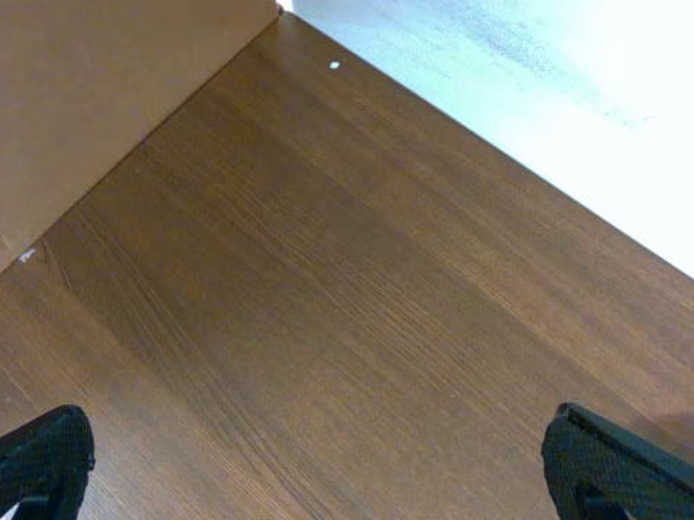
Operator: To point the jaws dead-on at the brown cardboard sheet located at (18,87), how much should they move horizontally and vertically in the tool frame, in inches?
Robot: left: 10.3 inches; up: 1.2 inches
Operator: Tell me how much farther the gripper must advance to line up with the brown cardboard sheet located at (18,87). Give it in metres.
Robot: 0.344 metres
